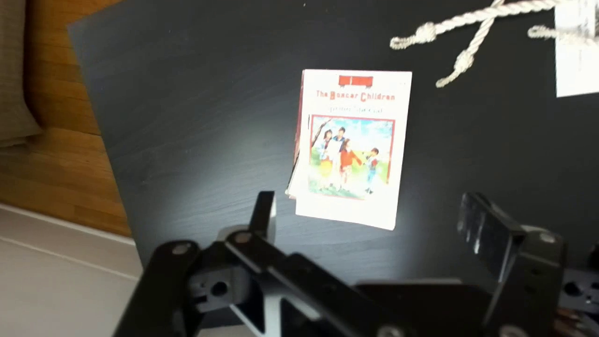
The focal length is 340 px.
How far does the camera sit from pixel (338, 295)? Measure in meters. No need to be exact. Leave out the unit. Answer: 0.08
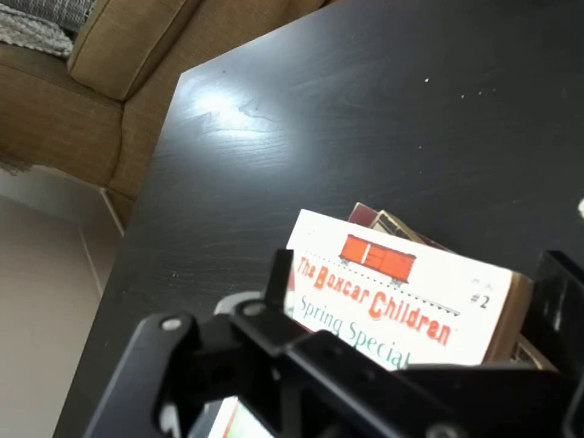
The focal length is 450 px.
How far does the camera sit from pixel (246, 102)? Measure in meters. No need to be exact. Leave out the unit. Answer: 0.43
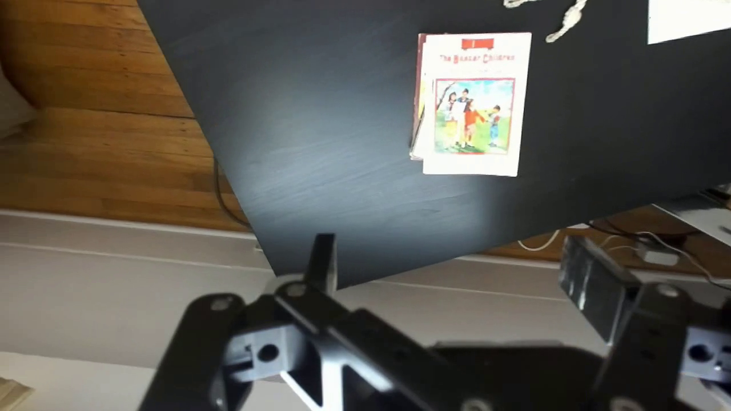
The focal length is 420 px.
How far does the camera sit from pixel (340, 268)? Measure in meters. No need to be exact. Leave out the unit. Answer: 0.75
